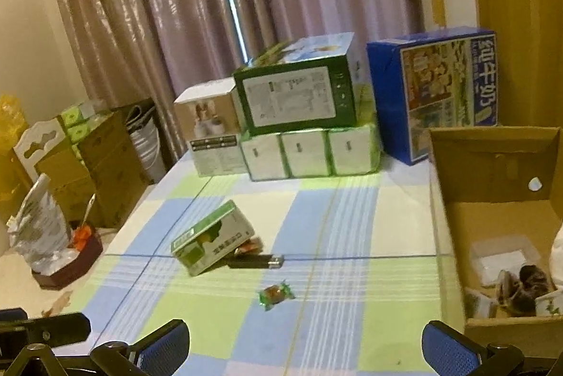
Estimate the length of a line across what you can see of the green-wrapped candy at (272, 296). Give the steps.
Real span: about 4.4 cm
Opposite edges: (259, 303), (290, 288)
Apparent span = sqrt((290 - 259)^2 + (303 - 288)^2) = 34 px
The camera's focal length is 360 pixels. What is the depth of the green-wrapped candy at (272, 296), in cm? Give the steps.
Distance from the camera = focal length * real span / apparent span = 360 * 4.4 / 34 = 46.6 cm
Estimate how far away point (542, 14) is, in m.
0.55
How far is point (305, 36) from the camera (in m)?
1.42
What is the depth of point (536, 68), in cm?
63.5
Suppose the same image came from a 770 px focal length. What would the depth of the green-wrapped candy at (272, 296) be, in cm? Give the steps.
Distance from the camera = focal length * real span / apparent span = 770 * 4.4 / 34 = 99.6 cm
